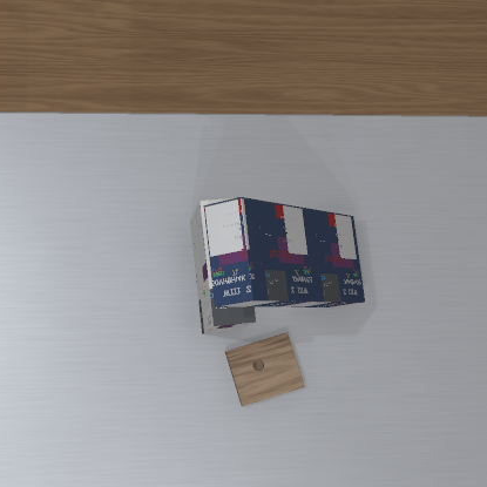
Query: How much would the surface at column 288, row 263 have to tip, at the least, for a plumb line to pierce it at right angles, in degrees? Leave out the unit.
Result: 49
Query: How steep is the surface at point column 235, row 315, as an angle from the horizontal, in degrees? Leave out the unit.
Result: 0
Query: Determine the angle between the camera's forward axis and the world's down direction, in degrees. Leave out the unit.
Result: 12
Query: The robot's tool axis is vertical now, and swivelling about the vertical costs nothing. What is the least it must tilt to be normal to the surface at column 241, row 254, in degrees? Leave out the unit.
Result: 40
